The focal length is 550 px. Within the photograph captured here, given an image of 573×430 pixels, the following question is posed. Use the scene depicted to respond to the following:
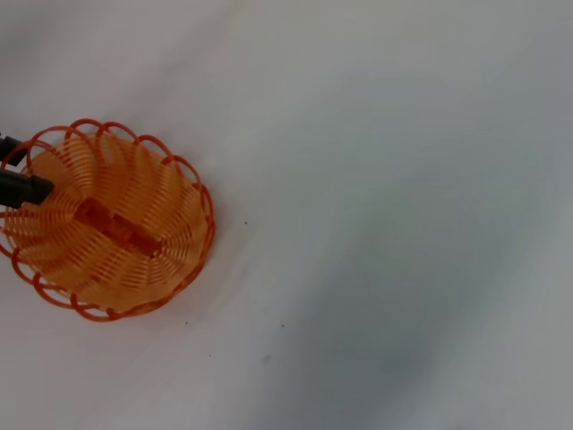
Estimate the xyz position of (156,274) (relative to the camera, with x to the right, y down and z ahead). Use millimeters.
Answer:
(-83, 47, 399)

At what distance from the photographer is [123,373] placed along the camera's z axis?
39.2 cm

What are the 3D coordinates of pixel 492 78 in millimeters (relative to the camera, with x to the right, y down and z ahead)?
(173, -103, 438)

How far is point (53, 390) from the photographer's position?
15.41 inches

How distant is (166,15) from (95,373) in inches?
11.42

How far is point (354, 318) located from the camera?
1.287ft

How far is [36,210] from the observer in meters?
0.383

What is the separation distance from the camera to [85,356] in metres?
0.397

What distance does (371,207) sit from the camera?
415mm

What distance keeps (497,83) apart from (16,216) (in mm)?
367

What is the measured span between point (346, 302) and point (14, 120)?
29.9 centimetres

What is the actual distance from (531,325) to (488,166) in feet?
0.388

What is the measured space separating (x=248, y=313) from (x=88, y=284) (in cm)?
11.2

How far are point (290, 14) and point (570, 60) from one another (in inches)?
8.82

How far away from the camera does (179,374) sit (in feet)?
1.278

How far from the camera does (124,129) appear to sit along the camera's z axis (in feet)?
1.438

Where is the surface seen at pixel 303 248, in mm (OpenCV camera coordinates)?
(24, 29, 409)

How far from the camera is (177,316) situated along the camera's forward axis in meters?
0.401
